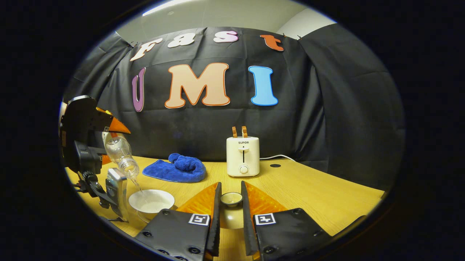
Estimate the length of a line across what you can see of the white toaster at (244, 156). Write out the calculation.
Actual size ≈ 13.6 cm
Opposite edges: (226, 156), (259, 156)
Apparent size = 259 - 226 = 33 px
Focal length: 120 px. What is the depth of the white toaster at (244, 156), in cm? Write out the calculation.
Depth = focal length * actual size / apparent size = 120 * 13.6 / 33 = 49.5 cm
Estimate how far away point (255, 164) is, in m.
0.452
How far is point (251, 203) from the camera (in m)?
0.090
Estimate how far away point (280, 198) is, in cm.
25.7
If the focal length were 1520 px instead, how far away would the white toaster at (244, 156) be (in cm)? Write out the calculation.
Depth = focal length * actual size / apparent size = 1520 * 13.6 / 33 = 626.4 cm
